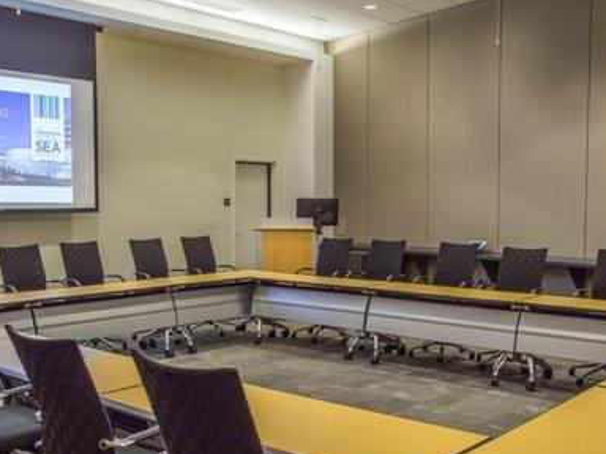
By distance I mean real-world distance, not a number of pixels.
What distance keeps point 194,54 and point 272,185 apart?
2227 mm

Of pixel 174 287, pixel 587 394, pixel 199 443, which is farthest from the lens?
pixel 174 287

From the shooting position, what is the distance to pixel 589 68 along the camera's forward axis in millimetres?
7462

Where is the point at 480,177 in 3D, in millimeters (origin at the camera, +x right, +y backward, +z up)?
(2133, -8435, 593)

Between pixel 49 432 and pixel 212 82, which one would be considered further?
pixel 212 82

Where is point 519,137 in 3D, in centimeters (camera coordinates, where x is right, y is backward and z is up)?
(248, -806, 102)

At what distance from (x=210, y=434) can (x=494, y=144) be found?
23.6ft

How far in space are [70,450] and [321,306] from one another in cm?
420

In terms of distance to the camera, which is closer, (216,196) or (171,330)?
(171,330)

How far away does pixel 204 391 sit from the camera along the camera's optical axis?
1.67 metres

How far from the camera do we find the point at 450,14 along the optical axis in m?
8.66

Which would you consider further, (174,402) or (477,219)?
(477,219)

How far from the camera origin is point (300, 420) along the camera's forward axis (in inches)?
89.2

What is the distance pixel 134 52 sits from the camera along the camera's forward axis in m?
8.44

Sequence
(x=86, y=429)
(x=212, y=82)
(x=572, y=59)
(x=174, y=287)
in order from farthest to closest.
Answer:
1. (x=212, y=82)
2. (x=572, y=59)
3. (x=174, y=287)
4. (x=86, y=429)

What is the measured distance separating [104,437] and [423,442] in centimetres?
97

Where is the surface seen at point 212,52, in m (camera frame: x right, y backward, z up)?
(-1.19, -9.23, 2.28)

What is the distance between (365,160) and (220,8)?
111 inches

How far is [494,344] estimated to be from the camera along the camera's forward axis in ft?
17.0

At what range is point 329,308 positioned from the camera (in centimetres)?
625

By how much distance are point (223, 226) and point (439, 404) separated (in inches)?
208

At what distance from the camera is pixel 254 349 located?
661 centimetres

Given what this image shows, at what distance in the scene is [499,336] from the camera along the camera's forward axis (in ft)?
16.9
